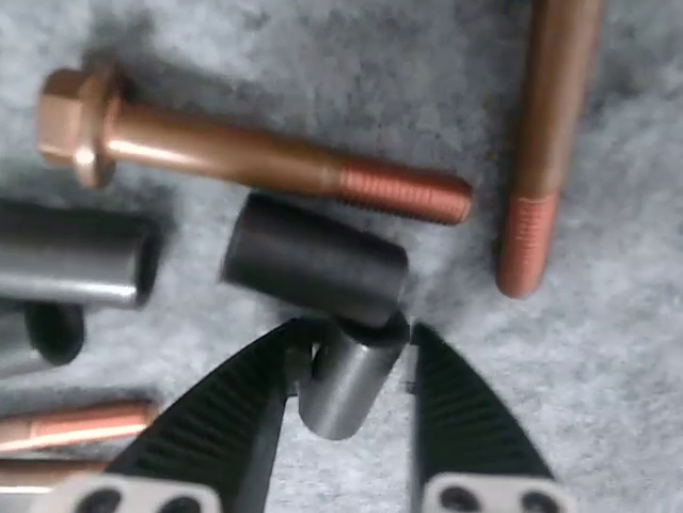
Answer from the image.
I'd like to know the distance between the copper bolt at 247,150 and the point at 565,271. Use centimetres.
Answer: 7.7
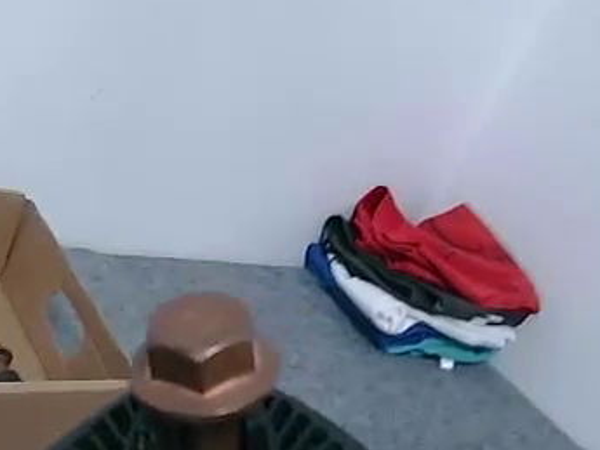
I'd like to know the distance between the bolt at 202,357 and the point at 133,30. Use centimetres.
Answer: 46.6
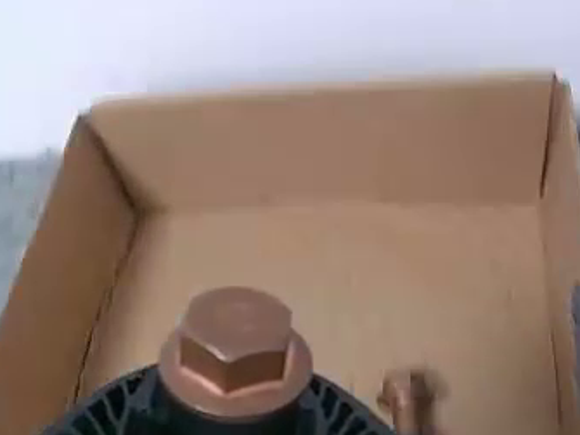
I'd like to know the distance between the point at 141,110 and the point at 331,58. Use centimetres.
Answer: 8.8
